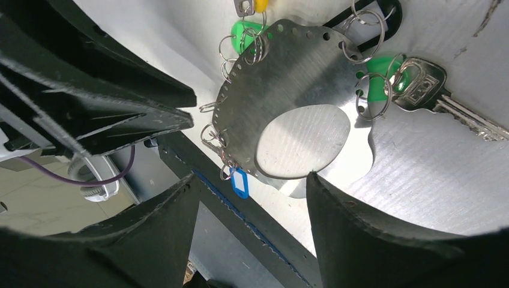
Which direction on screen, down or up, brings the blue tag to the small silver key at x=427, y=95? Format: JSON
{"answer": "up"}

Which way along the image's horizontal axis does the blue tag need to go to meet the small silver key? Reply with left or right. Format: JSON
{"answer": "right"}

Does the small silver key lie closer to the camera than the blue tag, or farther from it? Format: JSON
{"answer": "closer"}

